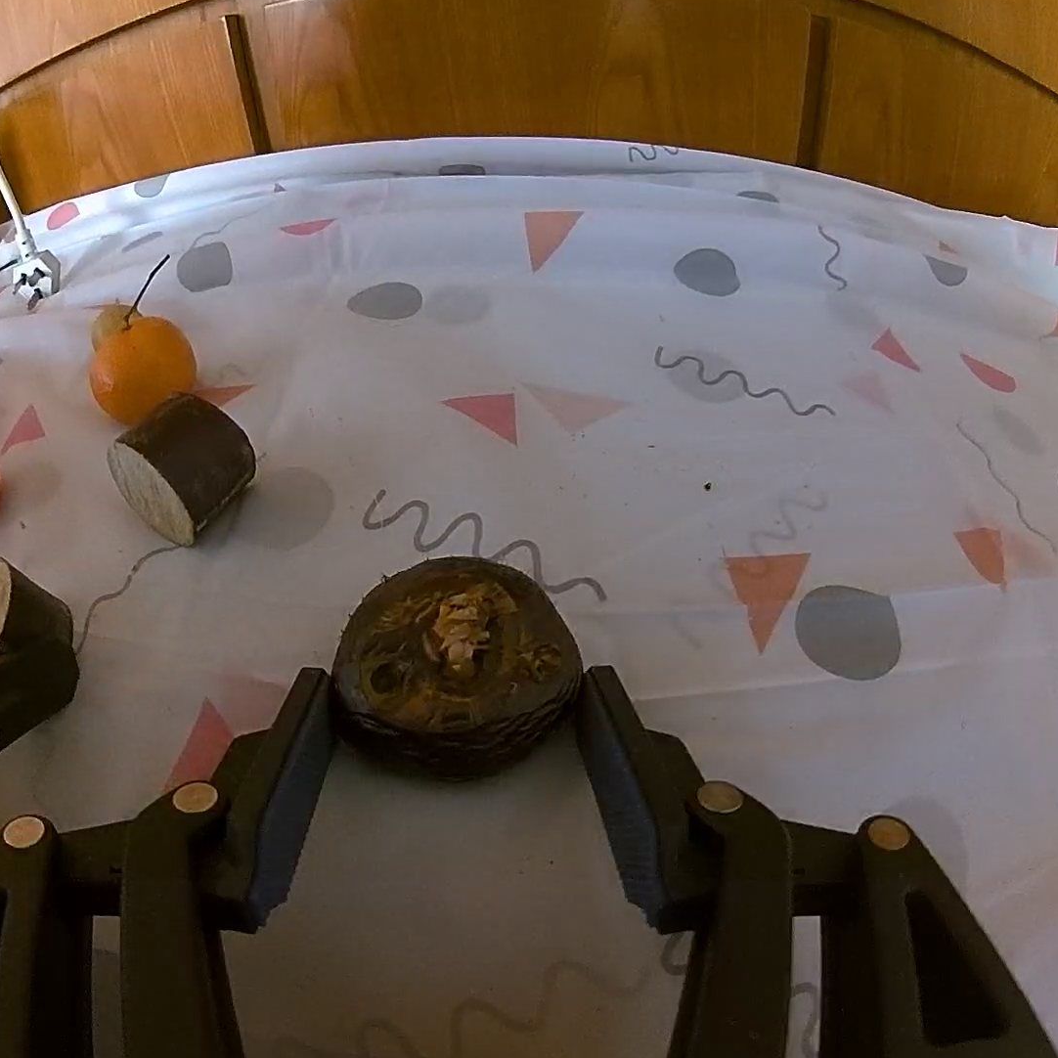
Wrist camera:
Image-space vertical direction of the dark round fruit at pixel column 459, row 661 relative to the orange at pixel column 144, row 361: up or down? down
Does the width of the dark round fruit at pixel column 459, row 661 fall short of 6 centimeters? Write 1 for yes and 0 for no. 1
Horizontal direction for moving the orange at pixel column 144, row 361 to the dark round fruit at pixel column 459, row 661? (left/right) right
Seen from the camera, does the orange at pixel column 144, row 361 have to move closer or farther to get over to the dark round fruit at pixel column 459, row 661? closer
